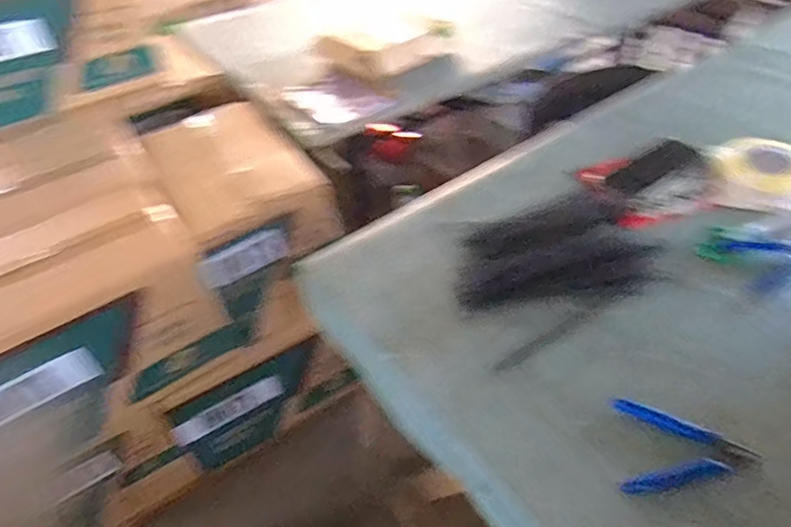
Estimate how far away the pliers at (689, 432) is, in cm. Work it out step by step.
Edge pixels: (611, 402), (759, 457)
True size across the line of sight ≈ 13.8 cm
Size in the image = √((759 − 611)² + (457 − 402)²) = 158 px
Focal length ≈ 550 px
Distance from the camera = focal length × true size ÷ size in the image = 550 × 13.8 ÷ 158 = 48.0 cm
